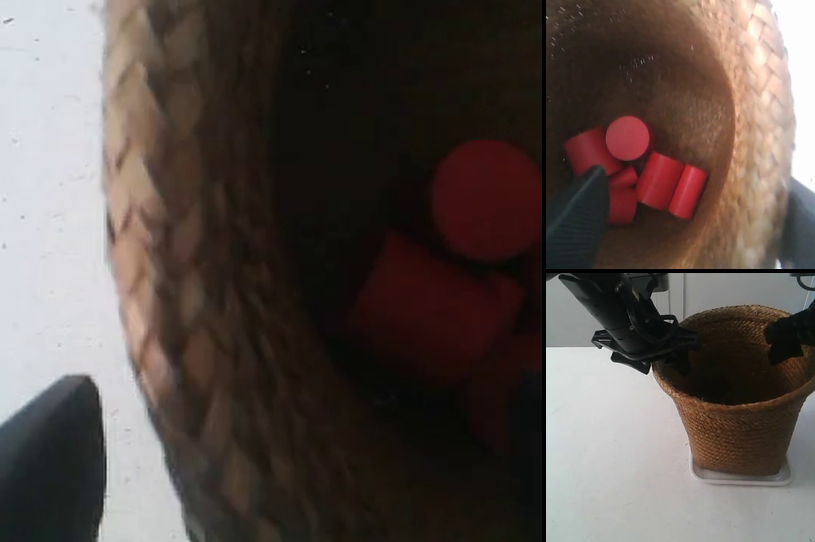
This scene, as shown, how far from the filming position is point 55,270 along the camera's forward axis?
32.6 centimetres

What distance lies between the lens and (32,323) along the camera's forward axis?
0.323 m

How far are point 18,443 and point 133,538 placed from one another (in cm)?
24.7

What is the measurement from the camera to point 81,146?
33.3cm

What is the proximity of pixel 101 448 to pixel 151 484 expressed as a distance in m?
0.219

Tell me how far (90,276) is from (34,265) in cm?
2.4

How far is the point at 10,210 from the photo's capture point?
0.326 m

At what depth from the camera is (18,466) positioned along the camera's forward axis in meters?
0.091

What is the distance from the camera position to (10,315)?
322mm

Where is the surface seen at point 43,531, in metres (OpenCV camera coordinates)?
(-0.028, 0.032, 0.098)

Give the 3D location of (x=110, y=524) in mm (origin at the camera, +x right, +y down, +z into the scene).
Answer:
(-66, 105, 322)

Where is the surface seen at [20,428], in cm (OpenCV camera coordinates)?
(-3.2, 2.0, 9.9)

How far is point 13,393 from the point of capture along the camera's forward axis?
0.320 m

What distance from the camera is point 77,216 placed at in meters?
0.330

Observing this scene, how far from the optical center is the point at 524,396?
11.2 cm
